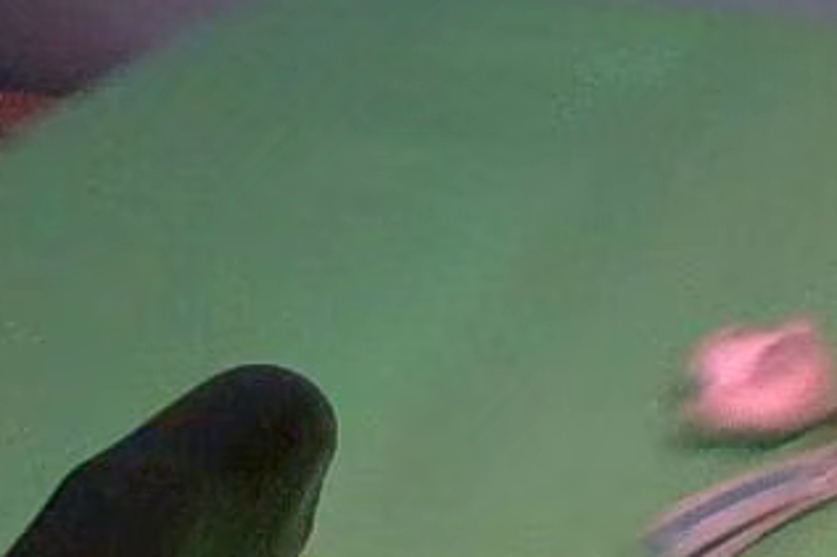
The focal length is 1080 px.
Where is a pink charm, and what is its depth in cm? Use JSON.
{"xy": [767, 381], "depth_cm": 28.5}
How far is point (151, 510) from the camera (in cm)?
7.2
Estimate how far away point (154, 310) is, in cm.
36.0
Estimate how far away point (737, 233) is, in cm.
36.6
